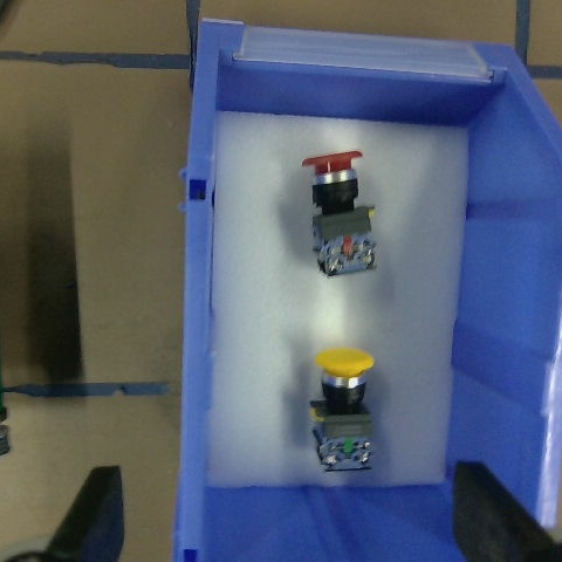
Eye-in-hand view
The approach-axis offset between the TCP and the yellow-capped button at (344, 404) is 19.6 cm.
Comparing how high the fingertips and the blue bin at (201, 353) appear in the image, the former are lower.
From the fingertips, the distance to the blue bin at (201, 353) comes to 11.6 cm.
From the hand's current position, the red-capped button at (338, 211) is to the right.
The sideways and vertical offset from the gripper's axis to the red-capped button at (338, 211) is 4.7 cm right and 8.1 cm up.
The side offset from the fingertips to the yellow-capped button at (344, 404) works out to 5.4 cm right.
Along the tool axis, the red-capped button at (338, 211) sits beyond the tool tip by 19.5 cm.
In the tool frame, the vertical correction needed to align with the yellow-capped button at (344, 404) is 4.6 cm down.
